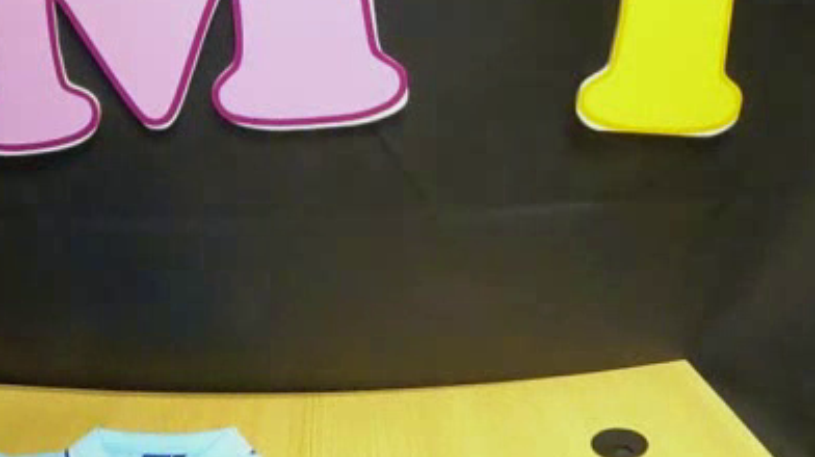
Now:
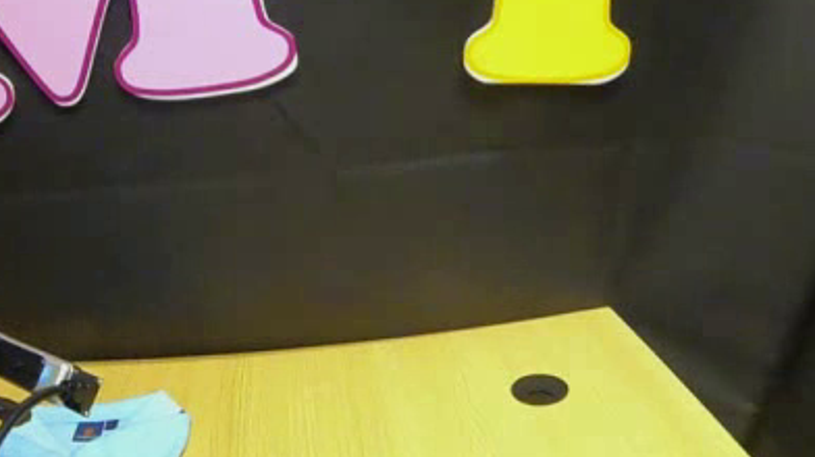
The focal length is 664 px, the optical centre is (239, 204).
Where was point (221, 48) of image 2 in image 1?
[328, 78]
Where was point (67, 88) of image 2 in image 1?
[159, 110]
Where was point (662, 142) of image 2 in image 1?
[759, 197]
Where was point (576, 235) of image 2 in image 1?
[667, 289]
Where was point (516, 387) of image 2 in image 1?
[596, 441]
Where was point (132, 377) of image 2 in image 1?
[201, 410]
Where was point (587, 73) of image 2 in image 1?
[698, 125]
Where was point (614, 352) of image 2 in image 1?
[694, 409]
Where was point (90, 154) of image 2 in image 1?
[177, 181]
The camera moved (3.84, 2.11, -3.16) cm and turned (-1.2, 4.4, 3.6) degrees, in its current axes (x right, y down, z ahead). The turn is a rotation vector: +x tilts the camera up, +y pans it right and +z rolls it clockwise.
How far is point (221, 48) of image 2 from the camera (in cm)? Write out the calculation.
Same point in image 1: (328, 78)
Lens distortion: too large to triangulate
Depth by eye ≈ 54.6 cm
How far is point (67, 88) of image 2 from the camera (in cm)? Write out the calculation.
Same point in image 1: (159, 110)
Lens distortion: too large to triangulate
Depth by eye ≈ 56.2 cm
